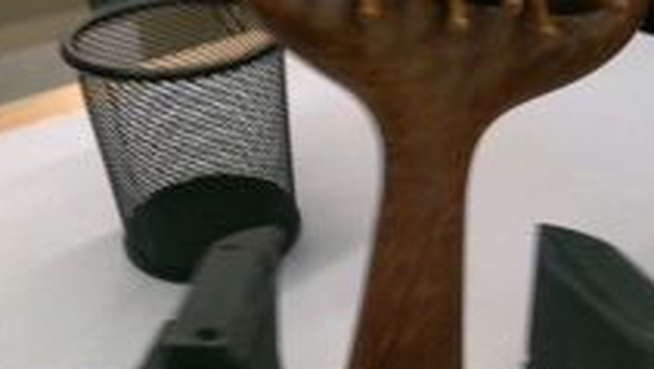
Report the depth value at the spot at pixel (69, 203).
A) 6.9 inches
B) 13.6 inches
B) 13.6 inches
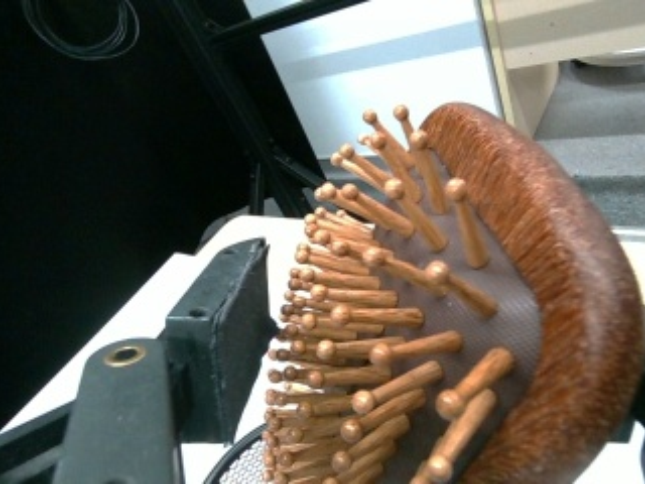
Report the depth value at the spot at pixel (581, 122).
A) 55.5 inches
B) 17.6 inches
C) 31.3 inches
A) 55.5 inches
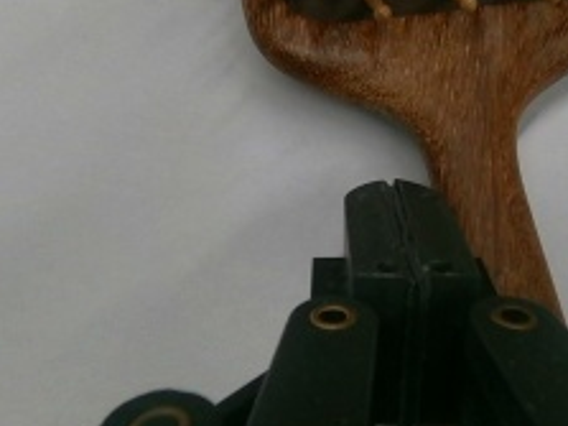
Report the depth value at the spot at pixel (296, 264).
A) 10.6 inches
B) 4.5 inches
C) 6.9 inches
B) 4.5 inches
